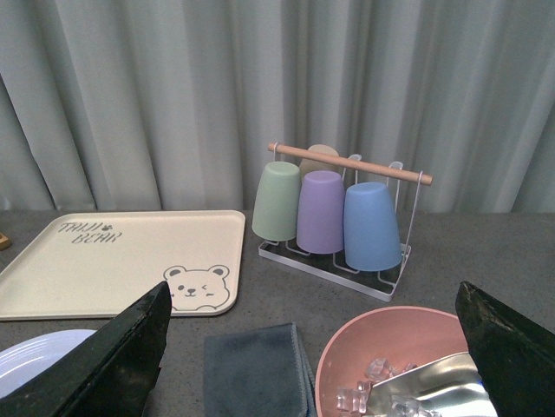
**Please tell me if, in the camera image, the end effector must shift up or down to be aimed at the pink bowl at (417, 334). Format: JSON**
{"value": "down"}

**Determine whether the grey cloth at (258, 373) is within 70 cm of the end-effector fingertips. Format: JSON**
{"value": true}

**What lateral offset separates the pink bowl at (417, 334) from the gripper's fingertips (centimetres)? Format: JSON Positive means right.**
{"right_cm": 14.0}

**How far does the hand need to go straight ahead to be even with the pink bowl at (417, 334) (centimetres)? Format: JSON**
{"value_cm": 17.6}

